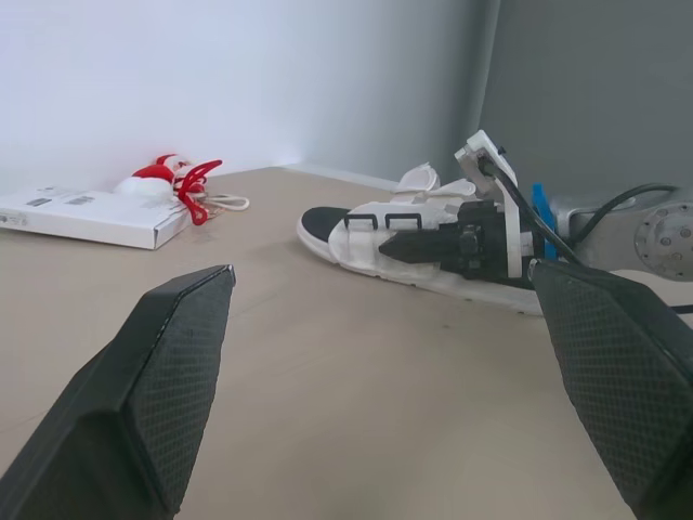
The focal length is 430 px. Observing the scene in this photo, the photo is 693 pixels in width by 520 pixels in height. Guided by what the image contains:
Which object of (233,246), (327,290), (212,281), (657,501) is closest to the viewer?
(657,501)

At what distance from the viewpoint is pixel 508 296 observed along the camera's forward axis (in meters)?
0.33

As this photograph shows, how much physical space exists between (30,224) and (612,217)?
480 millimetres

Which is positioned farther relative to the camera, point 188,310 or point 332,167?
point 332,167

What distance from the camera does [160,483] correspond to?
0.06m

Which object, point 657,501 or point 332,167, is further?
point 332,167

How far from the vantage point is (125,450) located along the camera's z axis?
0.06 m

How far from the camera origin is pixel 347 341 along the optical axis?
27.5 centimetres

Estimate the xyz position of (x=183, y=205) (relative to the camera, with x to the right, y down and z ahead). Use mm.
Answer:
(-178, -60, 458)

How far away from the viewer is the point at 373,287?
35.9cm

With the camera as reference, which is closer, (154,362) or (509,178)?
(154,362)

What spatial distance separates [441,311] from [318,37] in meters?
0.74

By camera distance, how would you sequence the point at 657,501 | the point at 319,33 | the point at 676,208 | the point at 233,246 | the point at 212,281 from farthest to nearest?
the point at 319,33 → the point at 233,246 → the point at 676,208 → the point at 212,281 → the point at 657,501

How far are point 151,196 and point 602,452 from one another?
0.49 meters

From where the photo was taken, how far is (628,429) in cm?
6.6

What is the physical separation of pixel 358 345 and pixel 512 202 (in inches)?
5.26

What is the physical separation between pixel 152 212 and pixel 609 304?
425 millimetres

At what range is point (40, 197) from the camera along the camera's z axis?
0.42 m

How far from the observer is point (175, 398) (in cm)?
6.8

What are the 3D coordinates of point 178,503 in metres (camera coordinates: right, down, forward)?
(-0.028, 0.040, 0.070)

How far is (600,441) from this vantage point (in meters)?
0.07

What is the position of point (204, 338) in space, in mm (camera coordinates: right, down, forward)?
(-28, 15, 82)

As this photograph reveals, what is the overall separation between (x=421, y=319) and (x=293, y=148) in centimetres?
66.7
